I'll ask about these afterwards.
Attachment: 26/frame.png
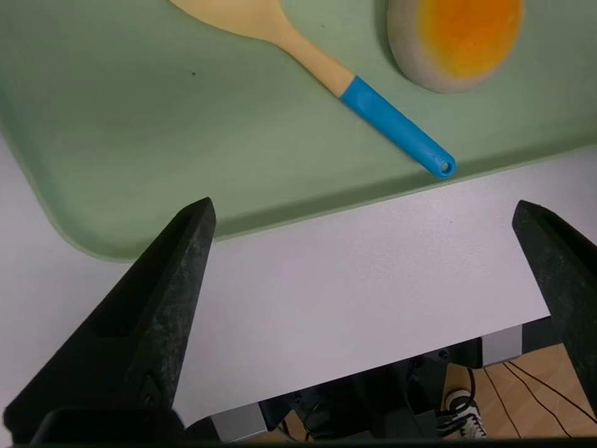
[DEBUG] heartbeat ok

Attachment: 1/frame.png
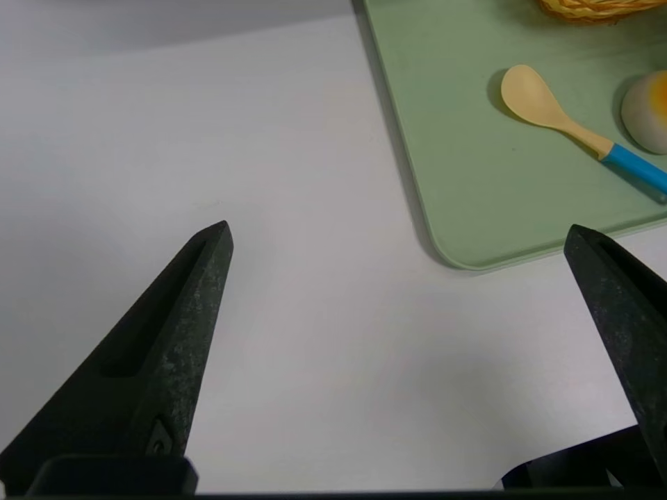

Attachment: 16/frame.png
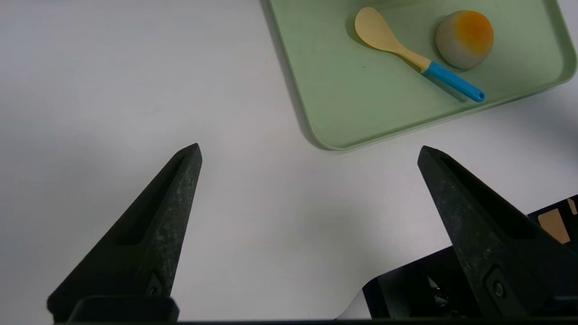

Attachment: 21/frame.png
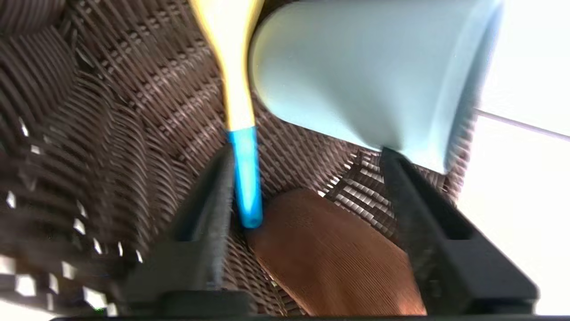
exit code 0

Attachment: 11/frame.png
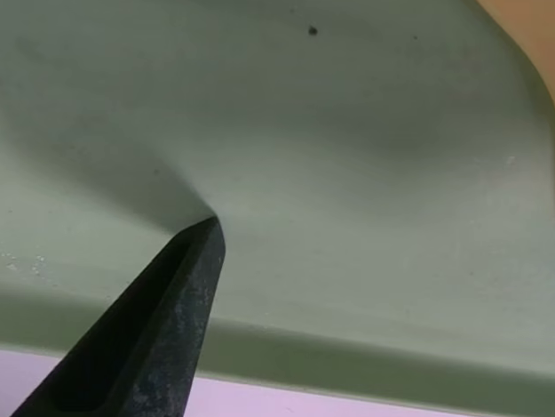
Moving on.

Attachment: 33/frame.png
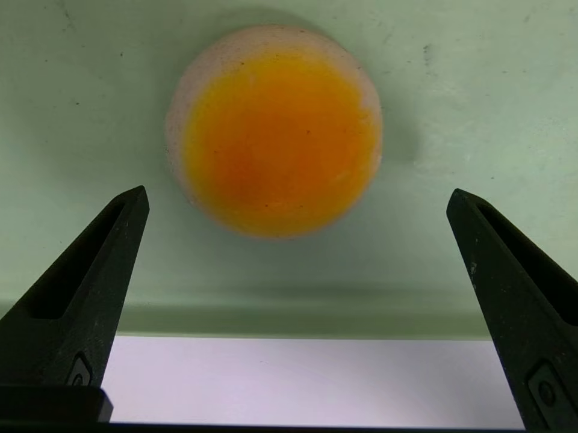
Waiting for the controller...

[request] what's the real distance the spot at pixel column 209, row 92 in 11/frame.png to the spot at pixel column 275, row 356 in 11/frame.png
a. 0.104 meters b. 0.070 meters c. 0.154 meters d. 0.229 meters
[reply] b. 0.070 meters
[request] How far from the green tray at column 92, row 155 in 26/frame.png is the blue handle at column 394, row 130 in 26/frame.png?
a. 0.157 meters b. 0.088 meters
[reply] a. 0.157 meters
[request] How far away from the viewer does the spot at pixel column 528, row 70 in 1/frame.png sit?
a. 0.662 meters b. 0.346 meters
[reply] b. 0.346 meters
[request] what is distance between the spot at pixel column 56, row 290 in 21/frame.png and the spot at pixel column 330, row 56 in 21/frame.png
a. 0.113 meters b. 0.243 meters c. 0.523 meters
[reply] a. 0.113 meters
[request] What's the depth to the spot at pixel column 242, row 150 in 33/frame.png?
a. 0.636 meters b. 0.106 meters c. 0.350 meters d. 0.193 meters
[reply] b. 0.106 meters
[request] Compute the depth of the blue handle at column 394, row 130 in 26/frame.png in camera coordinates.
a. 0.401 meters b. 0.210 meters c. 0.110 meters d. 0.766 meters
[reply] b. 0.210 meters
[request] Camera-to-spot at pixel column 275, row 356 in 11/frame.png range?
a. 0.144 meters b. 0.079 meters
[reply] a. 0.144 meters
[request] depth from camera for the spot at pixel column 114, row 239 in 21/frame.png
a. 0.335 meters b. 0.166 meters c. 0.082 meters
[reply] c. 0.082 meters
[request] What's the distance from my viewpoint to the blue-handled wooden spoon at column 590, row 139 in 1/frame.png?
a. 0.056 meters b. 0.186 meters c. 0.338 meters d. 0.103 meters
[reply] c. 0.338 meters
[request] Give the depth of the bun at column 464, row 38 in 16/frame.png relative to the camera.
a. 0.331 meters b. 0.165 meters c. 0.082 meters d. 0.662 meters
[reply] a. 0.331 meters
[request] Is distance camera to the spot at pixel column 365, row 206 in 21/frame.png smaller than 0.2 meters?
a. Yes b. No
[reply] b. No
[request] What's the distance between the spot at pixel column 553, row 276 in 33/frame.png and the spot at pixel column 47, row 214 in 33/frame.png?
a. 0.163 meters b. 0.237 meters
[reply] a. 0.163 meters
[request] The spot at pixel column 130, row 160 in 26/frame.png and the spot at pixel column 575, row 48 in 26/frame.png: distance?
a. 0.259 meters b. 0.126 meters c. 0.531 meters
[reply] a. 0.259 meters
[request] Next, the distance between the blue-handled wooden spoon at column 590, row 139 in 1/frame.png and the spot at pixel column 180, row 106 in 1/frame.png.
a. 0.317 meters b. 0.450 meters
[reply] a. 0.317 meters
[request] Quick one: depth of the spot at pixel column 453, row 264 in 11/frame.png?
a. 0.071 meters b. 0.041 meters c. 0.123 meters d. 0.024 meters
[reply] c. 0.123 meters
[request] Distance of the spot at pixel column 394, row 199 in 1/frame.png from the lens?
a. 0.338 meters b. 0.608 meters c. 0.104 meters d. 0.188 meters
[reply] a. 0.338 meters
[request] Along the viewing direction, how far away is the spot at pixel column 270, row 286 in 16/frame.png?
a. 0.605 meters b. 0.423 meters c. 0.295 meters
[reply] c. 0.295 meters
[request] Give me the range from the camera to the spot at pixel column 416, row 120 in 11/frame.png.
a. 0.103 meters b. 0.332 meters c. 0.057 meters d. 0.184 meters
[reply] a. 0.103 meters
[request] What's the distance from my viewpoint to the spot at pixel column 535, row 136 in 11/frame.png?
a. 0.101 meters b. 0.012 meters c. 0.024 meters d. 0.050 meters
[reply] a. 0.101 meters
